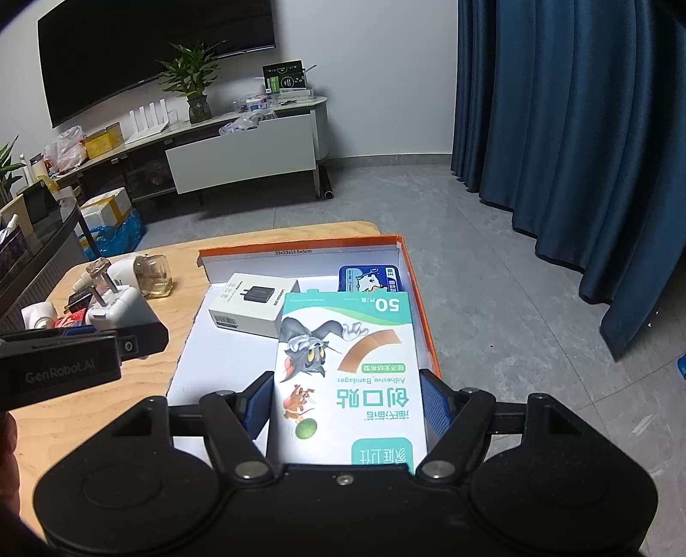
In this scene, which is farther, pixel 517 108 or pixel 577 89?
pixel 517 108

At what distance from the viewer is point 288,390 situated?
0.418 ft

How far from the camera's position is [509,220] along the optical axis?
120.7 centimetres

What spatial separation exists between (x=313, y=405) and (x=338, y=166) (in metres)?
1.734

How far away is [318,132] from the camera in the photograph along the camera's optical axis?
46.52 inches

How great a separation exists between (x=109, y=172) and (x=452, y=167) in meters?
1.741

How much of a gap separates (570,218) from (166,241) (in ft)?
5.193

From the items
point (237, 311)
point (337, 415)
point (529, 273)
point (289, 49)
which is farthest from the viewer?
point (289, 49)

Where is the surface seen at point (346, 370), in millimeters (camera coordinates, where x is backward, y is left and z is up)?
(-132, 0, -29)

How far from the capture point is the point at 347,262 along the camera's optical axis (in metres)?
0.338

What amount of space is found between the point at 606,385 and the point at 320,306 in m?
0.850

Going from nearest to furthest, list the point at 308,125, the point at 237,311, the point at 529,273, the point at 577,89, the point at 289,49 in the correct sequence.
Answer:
the point at 237,311 < the point at 577,89 < the point at 529,273 < the point at 308,125 < the point at 289,49

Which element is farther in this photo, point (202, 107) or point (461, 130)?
point (461, 130)

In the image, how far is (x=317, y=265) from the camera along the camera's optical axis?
1.124ft

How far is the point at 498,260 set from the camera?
1.002m

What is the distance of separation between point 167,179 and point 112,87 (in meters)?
0.698

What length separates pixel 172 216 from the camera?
141.3cm

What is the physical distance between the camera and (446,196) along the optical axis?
1369 mm

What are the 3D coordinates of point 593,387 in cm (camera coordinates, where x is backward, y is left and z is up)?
(-60.4, -62.2, -21.9)

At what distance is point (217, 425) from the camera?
74 millimetres

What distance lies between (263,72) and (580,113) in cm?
132.0

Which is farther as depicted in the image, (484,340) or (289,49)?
(289,49)

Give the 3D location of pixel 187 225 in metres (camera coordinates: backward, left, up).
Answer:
(-1.324, 0.733, 0.347)
